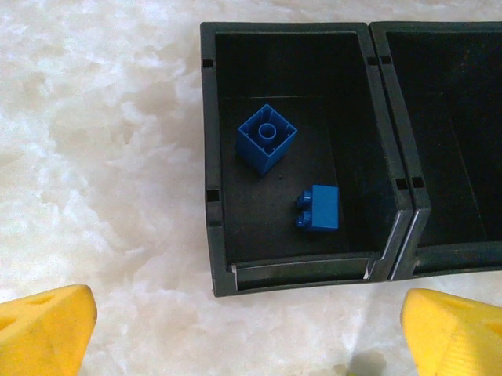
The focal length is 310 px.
what's the forward distance to the blue lego at 265,136 from the fingertips along the gripper's axis
[m] Just the number.
0.163

What's the remaining forward stroke to the black bin at 441,68 (m)? Just the number.
0.214

Give the lateral move that would center the gripper on the black bin at 441,68. [m] Just the number. Positive means right.
0.166

Right or left: which way to slide the gripper toward the blue lego at 265,136?
right

